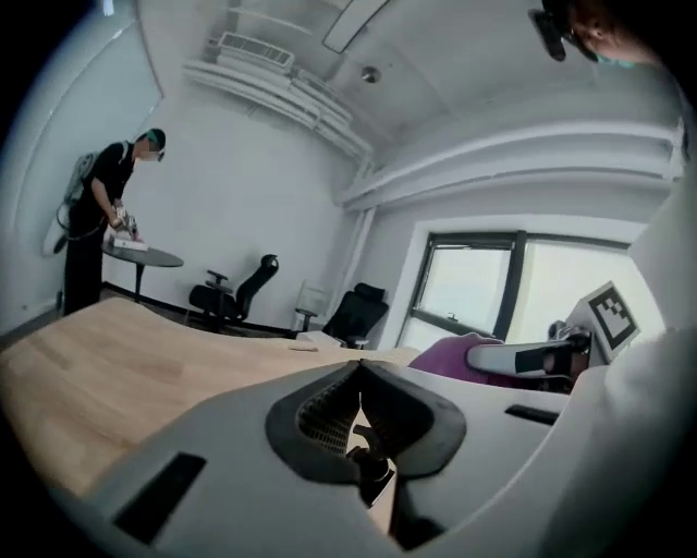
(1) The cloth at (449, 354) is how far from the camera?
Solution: 0.5 feet
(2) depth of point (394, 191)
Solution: 4.9 feet
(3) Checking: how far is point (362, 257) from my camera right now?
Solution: 7.1 feet
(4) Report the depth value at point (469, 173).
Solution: 3.0 feet
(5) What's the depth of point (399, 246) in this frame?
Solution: 5.5 feet
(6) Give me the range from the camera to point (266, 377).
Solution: 1.1 feet
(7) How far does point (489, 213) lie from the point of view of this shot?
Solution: 3.2 feet
